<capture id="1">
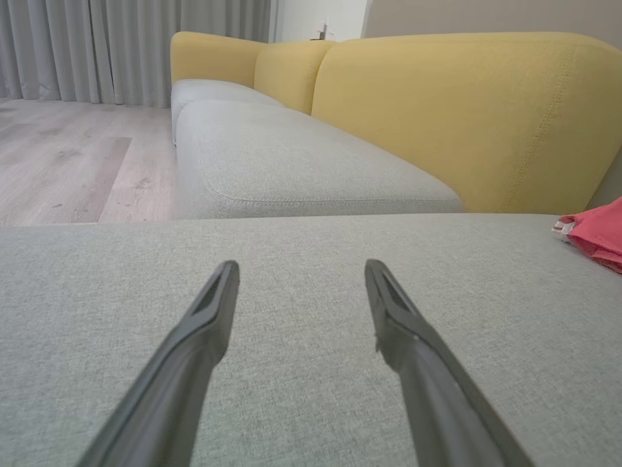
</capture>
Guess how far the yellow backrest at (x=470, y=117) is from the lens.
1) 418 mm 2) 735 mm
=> 2
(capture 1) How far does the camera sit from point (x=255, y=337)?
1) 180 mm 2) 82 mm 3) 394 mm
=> 1
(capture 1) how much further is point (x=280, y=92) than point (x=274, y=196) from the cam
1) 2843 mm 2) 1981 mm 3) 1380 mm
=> 3
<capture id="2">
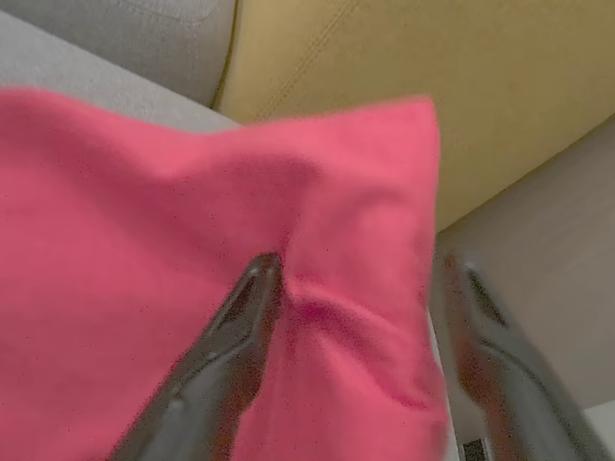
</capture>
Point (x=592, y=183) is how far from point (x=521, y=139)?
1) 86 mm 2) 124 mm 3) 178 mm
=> 1
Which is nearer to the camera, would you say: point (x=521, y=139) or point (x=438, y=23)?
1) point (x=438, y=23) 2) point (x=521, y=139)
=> 1
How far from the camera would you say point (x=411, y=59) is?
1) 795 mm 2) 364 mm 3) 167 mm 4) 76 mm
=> 2
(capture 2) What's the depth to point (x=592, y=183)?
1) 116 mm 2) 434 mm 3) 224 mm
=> 2
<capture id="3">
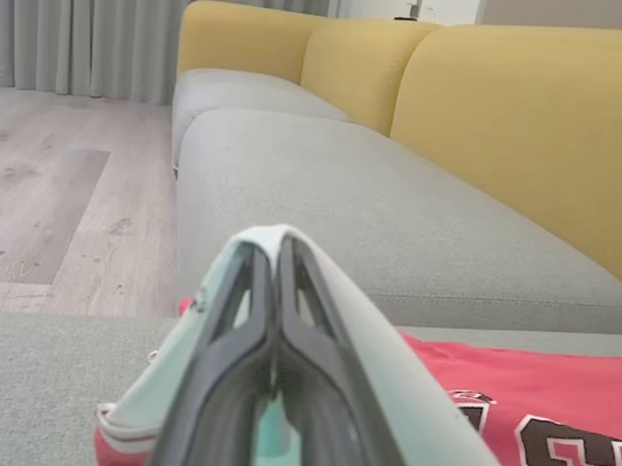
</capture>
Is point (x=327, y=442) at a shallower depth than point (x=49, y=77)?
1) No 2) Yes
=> 2
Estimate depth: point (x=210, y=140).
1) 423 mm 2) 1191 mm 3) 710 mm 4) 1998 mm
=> 2
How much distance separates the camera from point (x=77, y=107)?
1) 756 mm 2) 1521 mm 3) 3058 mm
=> 3
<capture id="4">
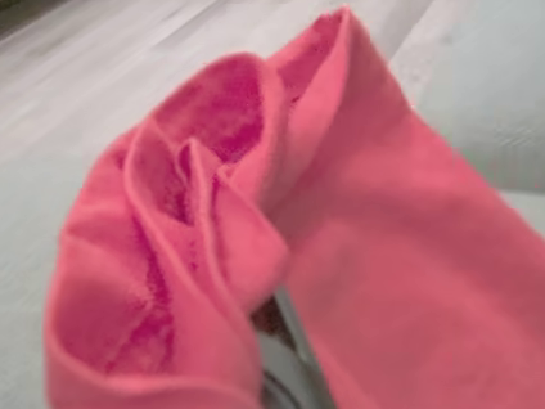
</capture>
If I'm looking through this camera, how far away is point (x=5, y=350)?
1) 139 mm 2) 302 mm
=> 2
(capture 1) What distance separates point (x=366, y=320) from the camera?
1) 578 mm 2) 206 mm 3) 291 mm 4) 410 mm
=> 2
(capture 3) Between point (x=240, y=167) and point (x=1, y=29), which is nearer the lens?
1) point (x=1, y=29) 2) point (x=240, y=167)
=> 2
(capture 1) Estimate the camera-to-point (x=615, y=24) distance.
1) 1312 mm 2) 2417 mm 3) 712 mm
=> 3
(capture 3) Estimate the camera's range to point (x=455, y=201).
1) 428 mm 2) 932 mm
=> 2
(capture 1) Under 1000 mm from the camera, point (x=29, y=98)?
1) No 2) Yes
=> 1
